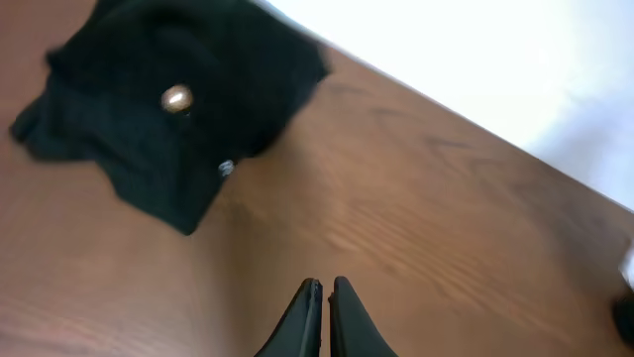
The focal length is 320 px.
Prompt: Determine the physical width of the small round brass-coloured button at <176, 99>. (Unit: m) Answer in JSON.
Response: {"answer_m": 0.038}

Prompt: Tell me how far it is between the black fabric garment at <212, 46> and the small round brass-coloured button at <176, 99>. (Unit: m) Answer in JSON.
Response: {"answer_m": 0.103}

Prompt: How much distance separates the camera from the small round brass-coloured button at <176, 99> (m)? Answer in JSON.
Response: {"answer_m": 0.395}

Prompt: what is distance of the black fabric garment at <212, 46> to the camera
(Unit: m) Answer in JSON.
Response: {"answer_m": 0.443}

